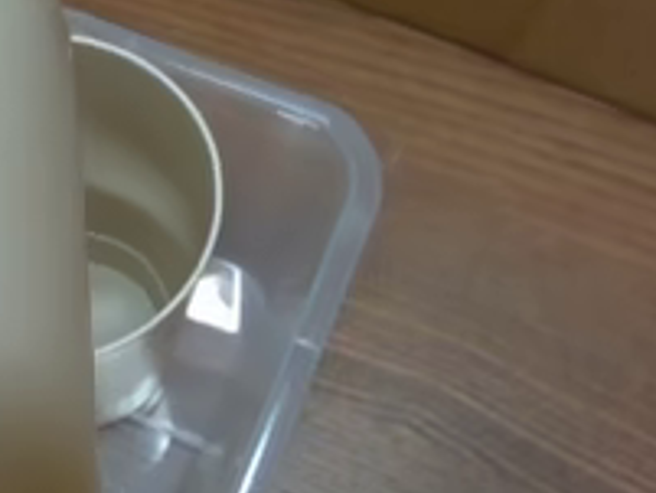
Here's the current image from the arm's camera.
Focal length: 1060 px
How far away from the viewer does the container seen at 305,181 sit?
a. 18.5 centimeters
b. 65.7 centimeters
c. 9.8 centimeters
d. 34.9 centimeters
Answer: d. 34.9 centimeters
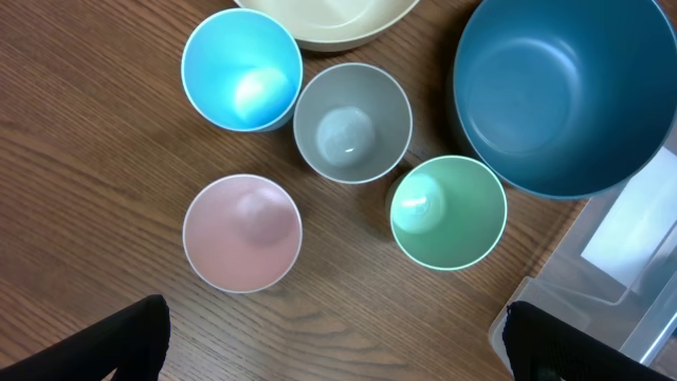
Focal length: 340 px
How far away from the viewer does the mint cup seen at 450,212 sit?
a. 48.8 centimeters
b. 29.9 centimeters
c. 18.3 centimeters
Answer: b. 29.9 centimeters
